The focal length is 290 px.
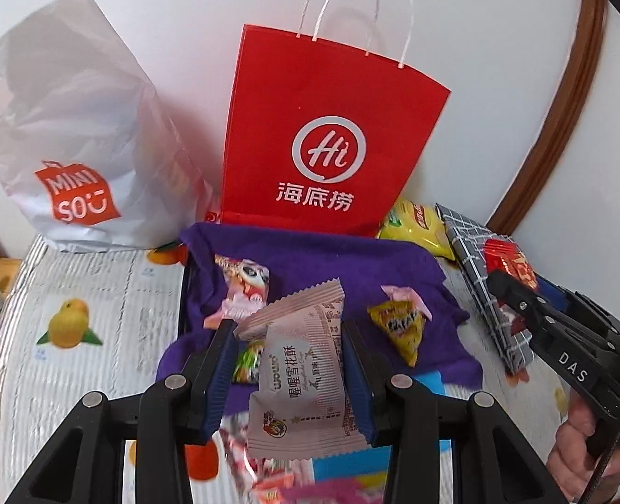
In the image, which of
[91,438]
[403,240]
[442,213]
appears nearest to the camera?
[91,438]

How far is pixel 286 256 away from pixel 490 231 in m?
0.549

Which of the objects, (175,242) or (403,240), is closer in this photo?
(175,242)

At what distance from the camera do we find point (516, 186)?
57.0 cm

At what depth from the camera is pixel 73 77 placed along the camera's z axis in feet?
0.428

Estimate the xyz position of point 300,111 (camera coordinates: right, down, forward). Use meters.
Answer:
(-0.007, -0.142, 0.266)

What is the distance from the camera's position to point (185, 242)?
12.07 inches

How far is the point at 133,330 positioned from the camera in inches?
9.90

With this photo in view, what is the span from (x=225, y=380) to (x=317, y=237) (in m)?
0.307

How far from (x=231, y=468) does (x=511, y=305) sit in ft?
0.779

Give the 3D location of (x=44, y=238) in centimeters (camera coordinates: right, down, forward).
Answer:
(-36.7, -2.0, 26.9)

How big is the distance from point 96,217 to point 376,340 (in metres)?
0.355

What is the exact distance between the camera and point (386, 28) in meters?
0.301

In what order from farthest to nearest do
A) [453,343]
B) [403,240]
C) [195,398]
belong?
[403,240]
[453,343]
[195,398]

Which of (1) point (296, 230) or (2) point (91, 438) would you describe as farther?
(1) point (296, 230)

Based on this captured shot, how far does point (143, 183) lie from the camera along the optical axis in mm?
245

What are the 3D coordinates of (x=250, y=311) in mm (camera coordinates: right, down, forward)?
(-57, 57, 269)

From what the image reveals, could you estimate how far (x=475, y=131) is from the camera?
0.457 m

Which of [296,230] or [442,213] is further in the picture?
[442,213]

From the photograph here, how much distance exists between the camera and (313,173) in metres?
0.324

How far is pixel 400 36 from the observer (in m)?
0.312

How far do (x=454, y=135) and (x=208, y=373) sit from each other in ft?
1.806

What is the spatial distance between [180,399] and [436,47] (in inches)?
19.66
